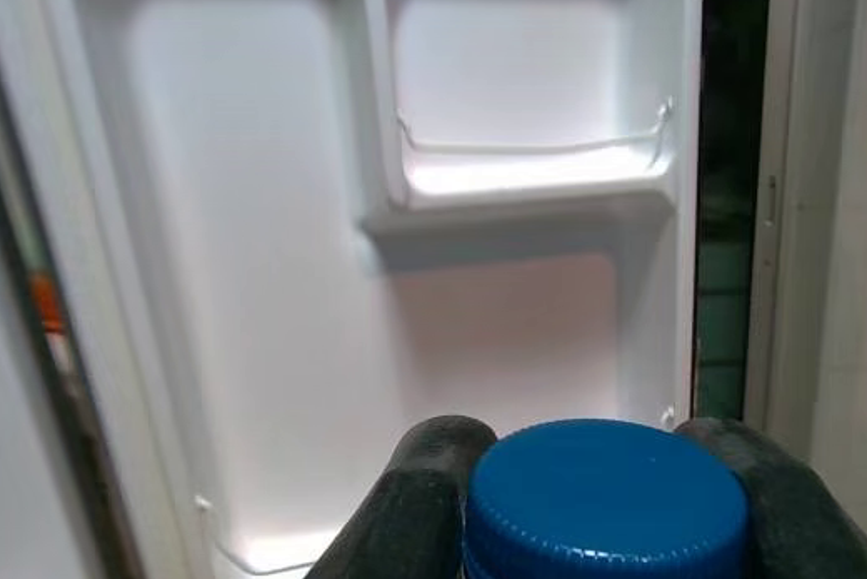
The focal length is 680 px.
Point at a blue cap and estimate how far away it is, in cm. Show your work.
Location: (606, 526)
Opposite edges: (466, 524), (741, 558)
Apparent size = sqrt((741 - 466)^2 + (558 - 524)^2) = 277 px
Actual size ≈ 2.7 cm
Distance = focal length * actual size / apparent size = 680 * 2.7 / 277 = 6.6 cm
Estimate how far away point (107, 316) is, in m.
0.354
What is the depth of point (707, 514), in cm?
6.6
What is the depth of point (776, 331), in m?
1.120
